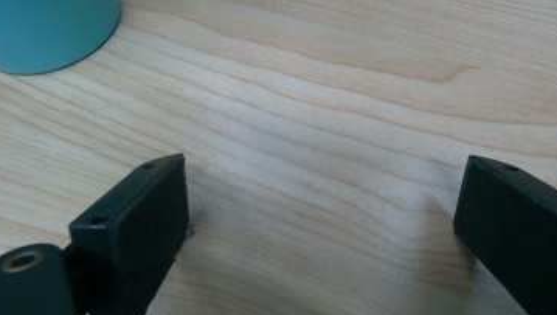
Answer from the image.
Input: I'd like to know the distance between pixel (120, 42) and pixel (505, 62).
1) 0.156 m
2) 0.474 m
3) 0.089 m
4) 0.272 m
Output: 1
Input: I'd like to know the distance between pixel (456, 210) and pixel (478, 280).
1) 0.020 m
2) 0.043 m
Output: 1
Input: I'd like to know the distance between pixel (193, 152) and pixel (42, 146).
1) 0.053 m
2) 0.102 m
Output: 1
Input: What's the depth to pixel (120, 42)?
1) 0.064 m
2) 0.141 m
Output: 2
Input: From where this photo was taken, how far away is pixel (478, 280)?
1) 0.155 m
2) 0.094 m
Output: 2
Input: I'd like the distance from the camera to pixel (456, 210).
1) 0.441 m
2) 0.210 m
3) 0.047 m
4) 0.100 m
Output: 4
